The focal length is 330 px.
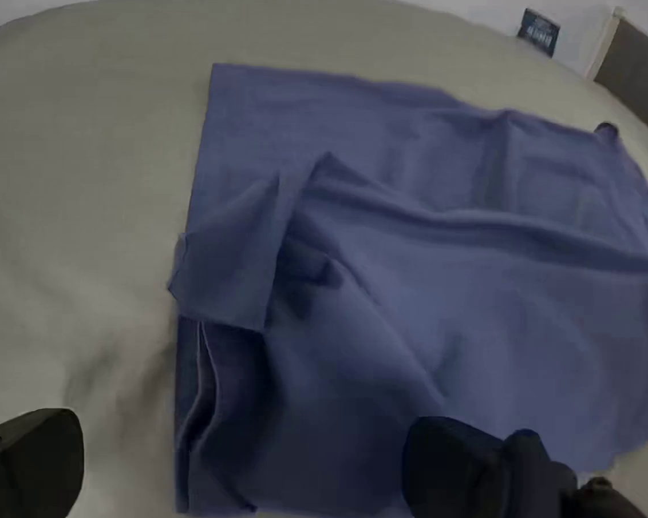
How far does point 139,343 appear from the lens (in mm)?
121

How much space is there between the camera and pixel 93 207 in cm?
15.3

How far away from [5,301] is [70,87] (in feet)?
0.810

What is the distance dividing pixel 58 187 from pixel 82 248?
0.063m

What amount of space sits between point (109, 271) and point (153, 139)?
0.107 metres

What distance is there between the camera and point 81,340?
0.114 metres

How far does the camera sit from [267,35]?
33.3 centimetres

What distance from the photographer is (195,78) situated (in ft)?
0.809

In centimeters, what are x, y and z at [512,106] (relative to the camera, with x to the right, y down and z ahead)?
(24.4, -18.6, 34.2)

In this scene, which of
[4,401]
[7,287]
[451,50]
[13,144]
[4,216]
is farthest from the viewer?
[451,50]

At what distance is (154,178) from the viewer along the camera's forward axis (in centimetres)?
17.1

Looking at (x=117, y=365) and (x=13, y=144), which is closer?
(x=117, y=365)

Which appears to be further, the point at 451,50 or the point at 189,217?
the point at 451,50

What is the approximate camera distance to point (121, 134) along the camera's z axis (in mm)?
190

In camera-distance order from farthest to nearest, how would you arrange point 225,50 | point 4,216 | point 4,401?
point 225,50 > point 4,216 > point 4,401

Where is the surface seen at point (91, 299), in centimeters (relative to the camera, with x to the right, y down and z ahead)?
(-10.8, 1.9, 12.4)

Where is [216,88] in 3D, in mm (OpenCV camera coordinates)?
(-82, -142, 233)

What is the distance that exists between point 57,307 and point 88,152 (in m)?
0.122

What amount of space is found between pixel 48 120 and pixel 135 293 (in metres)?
0.213

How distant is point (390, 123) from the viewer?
10.66 inches

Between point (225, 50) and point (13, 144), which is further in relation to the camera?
point (225, 50)

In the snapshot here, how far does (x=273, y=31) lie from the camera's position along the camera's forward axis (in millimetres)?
345

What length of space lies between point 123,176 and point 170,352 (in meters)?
0.118
